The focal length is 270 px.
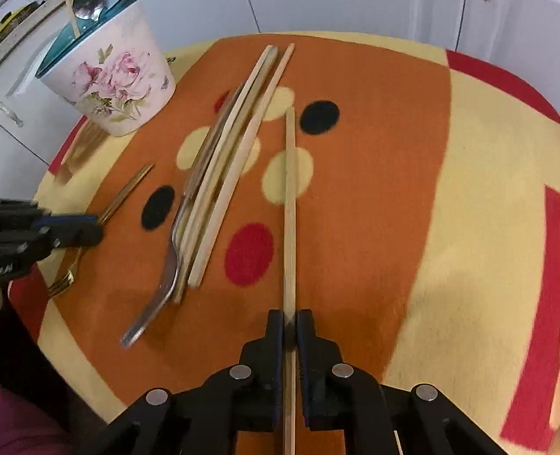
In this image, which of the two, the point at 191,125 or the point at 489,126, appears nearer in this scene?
the point at 489,126

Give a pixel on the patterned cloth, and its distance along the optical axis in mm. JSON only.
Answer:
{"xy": [499, 203], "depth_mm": 122}

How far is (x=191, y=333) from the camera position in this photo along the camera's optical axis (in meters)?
0.13

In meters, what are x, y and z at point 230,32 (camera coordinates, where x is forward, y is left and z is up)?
(0.550, 0.126, 0.502)

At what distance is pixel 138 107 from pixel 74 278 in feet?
0.53

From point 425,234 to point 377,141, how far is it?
6.7cm

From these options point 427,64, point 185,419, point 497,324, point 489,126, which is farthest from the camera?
point 427,64

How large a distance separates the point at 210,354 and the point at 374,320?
0.278 ft

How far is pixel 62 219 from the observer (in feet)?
0.49

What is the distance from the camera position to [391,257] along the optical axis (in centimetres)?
12.6

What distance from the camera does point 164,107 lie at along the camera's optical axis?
0.23 metres

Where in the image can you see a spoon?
(88, 2)

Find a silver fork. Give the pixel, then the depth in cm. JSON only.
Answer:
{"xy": [171, 264], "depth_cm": 14.7}

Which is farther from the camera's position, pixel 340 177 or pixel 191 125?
pixel 191 125

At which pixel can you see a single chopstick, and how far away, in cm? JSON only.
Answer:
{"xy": [290, 203], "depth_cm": 14.9}

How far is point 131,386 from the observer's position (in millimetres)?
125

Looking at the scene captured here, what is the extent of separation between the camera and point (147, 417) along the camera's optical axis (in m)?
0.05

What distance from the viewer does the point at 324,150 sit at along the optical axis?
162 millimetres

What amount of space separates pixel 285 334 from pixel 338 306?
0.03 m

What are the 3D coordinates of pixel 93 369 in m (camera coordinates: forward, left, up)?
(0.133, 0.131, -0.095)

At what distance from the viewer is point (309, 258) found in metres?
0.14
